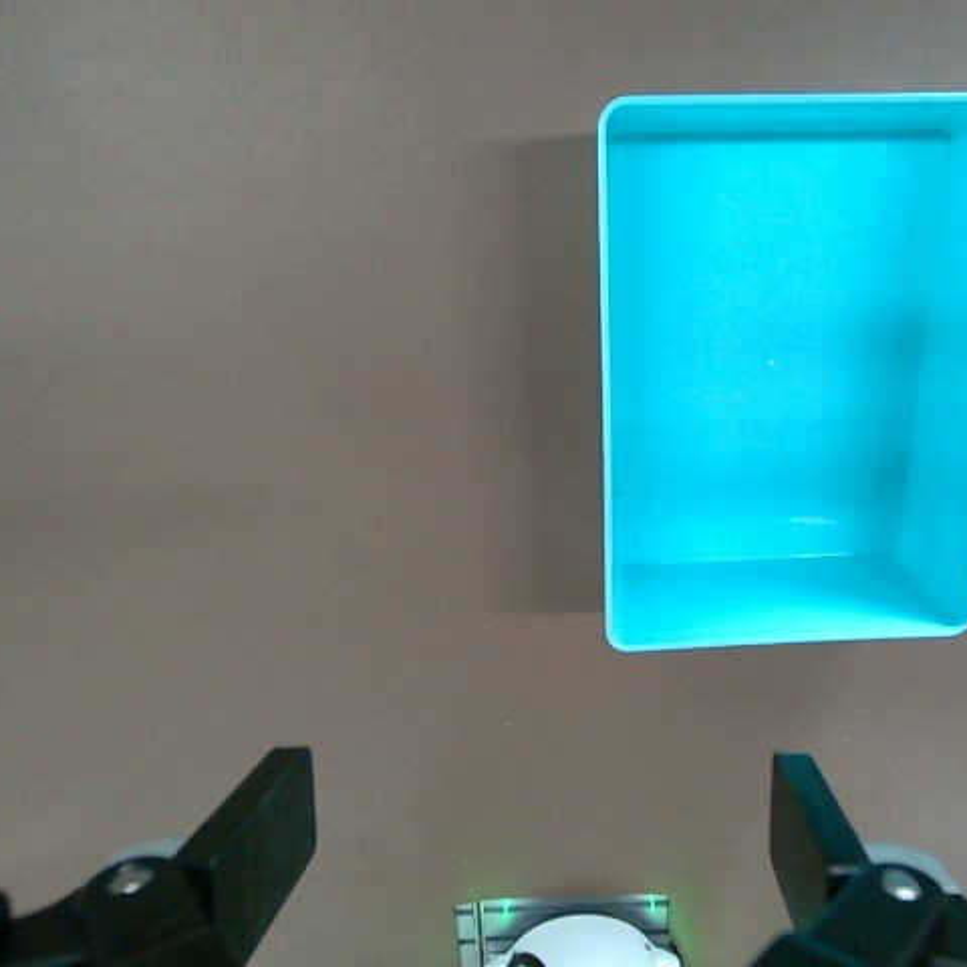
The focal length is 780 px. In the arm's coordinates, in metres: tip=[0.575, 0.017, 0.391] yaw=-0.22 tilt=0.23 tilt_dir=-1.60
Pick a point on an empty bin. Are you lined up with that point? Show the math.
Empty bin: pixel (778, 363)
Where the gripper would land: (553, 379)
Offset right in the picture ≈ 0.157 m
Offset up in the picture ≈ 0.008 m
Picture right, in the arm's axes = (cos(yaw), sin(yaw)) = (cos(-0.22), sin(-0.22)) = (0.976, -0.218)
Picture up, in the arm's axes = (-sin(yaw), cos(yaw)) = (0.218, 0.976)
Move = offset right * picture right + offset up * picture up = 0.157 * (0.976, -0.218) + 0.008 * (0.218, 0.976) = (0.155, -0.026) m
Goal = tip + move = (0.575, 0.017) + (0.155, -0.026) = (0.730, -0.009) m
Length of the move = sqrt(0.155^2 + (-0.026)^2) = 0.157 m
Lined up (within 0.02 m)? 0.157 >= 0.02, so no
